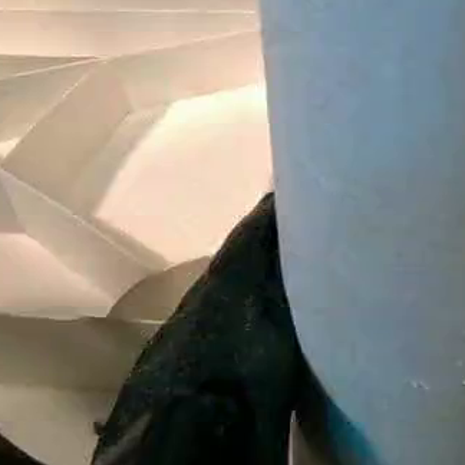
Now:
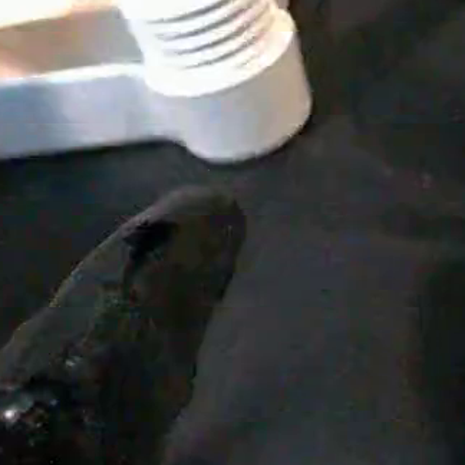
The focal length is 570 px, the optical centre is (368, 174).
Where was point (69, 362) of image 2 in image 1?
on the gripper
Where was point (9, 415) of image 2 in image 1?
on the gripper
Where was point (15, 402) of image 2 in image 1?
on the gripper
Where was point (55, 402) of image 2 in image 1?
on the gripper
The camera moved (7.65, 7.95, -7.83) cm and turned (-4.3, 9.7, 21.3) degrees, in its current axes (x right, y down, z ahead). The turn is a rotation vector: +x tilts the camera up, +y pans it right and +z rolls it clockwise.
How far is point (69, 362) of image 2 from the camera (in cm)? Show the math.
Match in image 1: it moves with the camera, so can't triangulate
Estimated depth ≈ 5.8 cm
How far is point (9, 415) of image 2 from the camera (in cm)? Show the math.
Match in image 1: it moves with the camera, so can't triangulate
Estimated depth ≈ 5.2 cm
